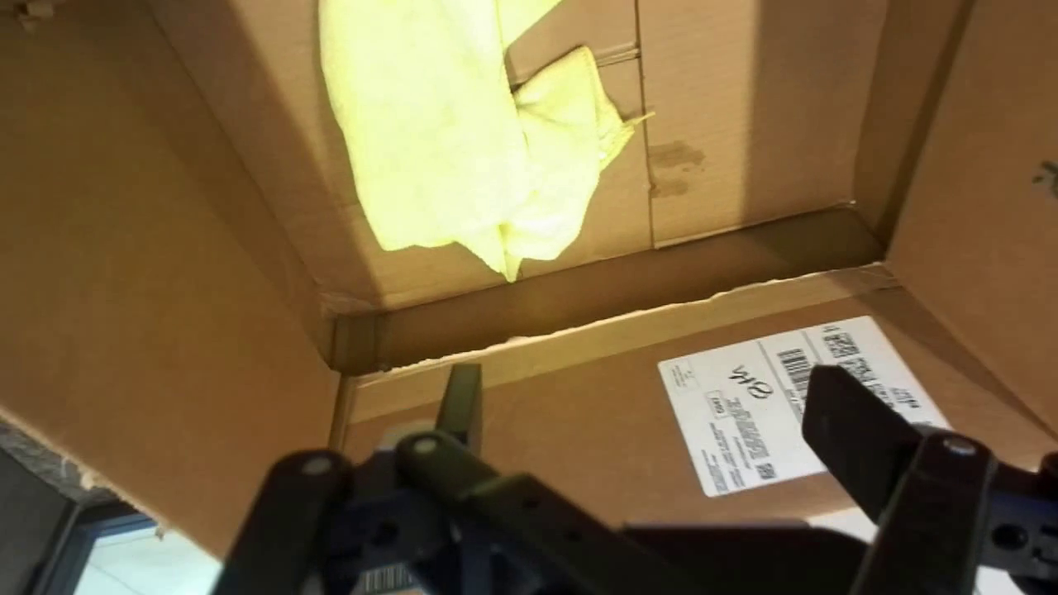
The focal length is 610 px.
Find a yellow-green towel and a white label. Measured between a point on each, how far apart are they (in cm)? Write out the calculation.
Yellow-green towel: pixel (479, 159), depth: about 38.9 cm
White label: pixel (736, 385), depth: about 40.1 cm
Difference across the image: about 22.3 cm
Depth difference = 40.1 - 38.9 = 1.2 cm
Distance = sqrt(difference across the image^2 + depth difference^2) = sqrt(22.3^2 + 1.2^2) = 22.3 cm
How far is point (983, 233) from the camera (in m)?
0.378
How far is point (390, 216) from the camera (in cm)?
39.8
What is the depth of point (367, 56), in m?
0.350
